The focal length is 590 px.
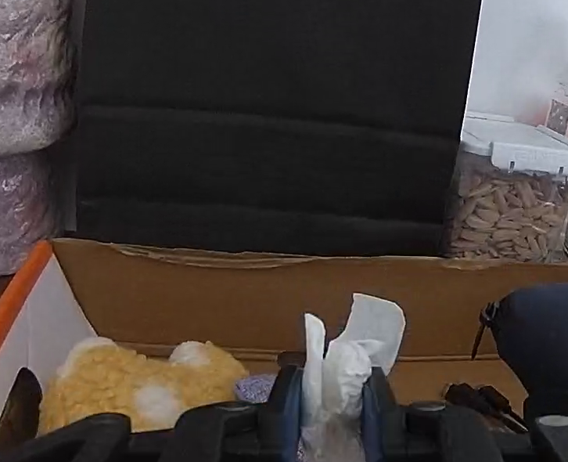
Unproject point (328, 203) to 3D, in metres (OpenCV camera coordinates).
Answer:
(0.030, -0.018, 0.395)

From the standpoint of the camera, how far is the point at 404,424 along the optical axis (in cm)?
10.0

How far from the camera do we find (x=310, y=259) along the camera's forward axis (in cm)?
31.5

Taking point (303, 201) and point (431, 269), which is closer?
point (431, 269)

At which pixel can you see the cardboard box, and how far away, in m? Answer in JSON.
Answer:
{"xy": [259, 279], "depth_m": 0.317}

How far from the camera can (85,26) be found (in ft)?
1.115

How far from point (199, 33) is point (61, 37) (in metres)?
0.101

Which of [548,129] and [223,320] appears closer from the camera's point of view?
[223,320]

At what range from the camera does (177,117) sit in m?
0.367

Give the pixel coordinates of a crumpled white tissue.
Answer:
[348,377]

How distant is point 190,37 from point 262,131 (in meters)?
0.077

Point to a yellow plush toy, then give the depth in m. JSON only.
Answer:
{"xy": [138, 388], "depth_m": 0.206}

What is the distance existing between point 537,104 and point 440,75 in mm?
189

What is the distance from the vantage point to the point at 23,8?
1.077ft

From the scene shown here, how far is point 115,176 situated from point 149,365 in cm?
18.8

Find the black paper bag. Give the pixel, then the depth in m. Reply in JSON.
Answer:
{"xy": [285, 39], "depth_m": 0.353}

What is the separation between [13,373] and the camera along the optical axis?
0.222 metres

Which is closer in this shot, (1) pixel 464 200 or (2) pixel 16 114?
(2) pixel 16 114

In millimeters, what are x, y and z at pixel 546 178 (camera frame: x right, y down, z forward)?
(193, -40, 399)

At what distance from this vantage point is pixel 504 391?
326 millimetres

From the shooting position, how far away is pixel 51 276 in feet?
0.943
